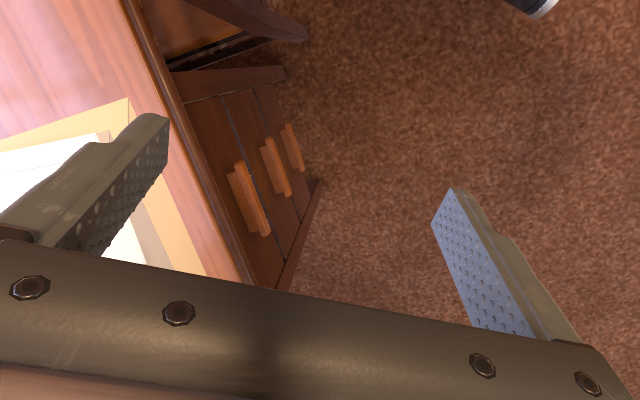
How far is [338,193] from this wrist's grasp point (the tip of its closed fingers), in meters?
1.098

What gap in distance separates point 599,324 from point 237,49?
1455 mm

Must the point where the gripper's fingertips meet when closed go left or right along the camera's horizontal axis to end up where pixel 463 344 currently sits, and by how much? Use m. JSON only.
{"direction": "right", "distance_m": 0.029}

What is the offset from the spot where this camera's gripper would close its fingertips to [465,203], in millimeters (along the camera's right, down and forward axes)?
(59, 11, -7)

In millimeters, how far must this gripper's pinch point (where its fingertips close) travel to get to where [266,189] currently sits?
579

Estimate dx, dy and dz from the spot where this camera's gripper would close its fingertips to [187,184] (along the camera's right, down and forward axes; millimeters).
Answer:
(-153, -8, 298)

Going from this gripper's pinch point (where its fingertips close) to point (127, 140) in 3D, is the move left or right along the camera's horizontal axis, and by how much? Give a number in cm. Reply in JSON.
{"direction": "left", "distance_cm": 5.6}

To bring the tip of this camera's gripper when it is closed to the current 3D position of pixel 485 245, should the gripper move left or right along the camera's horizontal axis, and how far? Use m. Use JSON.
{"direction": "right", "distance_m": 0.057}

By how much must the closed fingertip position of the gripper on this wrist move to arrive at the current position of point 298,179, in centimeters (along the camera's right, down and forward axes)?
(-5.2, -4.3, 82.2)

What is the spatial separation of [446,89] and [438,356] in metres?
1.147

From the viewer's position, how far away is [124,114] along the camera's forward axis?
16.89 inches

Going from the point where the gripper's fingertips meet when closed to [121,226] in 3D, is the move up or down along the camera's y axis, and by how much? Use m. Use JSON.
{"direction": "down", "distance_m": 0.018}

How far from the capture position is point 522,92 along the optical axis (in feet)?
3.548

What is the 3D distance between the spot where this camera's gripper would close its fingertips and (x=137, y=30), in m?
0.358

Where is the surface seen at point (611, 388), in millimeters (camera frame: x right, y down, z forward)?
(52, 34, 68)

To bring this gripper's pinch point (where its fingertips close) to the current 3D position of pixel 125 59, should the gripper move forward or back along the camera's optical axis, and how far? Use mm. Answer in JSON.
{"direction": "forward", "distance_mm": 255}

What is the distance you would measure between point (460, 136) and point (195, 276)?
46.58 inches

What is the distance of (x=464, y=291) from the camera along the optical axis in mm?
127

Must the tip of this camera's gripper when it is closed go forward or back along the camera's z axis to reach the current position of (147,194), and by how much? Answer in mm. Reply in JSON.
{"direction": "forward", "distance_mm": 308}

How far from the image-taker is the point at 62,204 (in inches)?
3.41
